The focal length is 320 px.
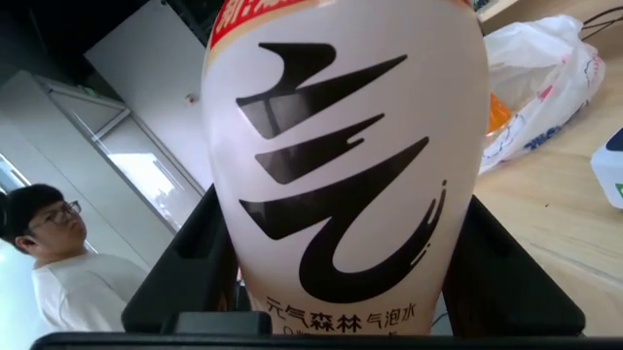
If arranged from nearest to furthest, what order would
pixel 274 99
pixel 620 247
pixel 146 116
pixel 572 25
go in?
pixel 274 99
pixel 620 247
pixel 572 25
pixel 146 116

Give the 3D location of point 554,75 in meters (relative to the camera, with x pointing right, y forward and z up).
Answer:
(0.423, 0.545, 0.173)

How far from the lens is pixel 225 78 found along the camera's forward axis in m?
0.064

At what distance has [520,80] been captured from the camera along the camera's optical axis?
58.3cm

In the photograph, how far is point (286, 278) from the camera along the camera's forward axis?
0.249 ft

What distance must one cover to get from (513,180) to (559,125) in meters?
0.106

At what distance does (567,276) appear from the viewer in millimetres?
292

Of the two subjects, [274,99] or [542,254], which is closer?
[274,99]

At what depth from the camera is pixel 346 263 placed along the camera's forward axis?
0.071 m

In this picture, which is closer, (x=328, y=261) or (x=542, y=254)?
(x=328, y=261)

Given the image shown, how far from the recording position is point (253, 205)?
7.0 centimetres

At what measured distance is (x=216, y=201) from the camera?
3.86 inches

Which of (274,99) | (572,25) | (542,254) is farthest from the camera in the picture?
(572,25)

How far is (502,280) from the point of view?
7.3 centimetres

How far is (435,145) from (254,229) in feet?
0.142

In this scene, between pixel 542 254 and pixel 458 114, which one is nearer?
pixel 458 114

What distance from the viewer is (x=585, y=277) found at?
0.273 metres

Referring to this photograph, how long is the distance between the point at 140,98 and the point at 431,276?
13.831 feet

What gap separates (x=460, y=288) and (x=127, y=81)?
427.8 cm

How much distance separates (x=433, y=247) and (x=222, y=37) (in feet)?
0.218

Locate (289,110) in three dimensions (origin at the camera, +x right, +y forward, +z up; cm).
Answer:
(-0.4, 6.0, 1.2)

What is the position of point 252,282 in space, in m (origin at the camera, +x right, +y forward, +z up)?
(-0.015, 0.085, -0.029)
